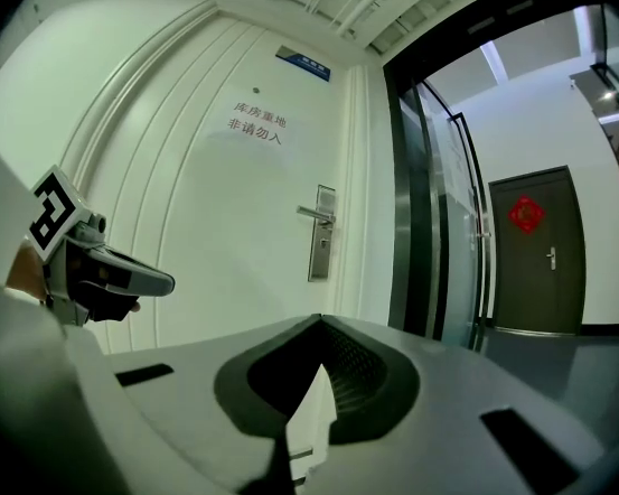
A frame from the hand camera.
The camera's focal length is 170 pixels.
Q: How far does the camera sit from the spot at pixel 470,246? Round it.
A: About 0.79 m.
Q: I'd like the distance from the camera to the spot at pixel 399,235. Round it.
A: It's about 0.67 m away.
Q: For my depth test, please say which of the spot at pixel 451,203 and the spot at pixel 321,205 is the farther object.
A: The spot at pixel 451,203 is deeper.
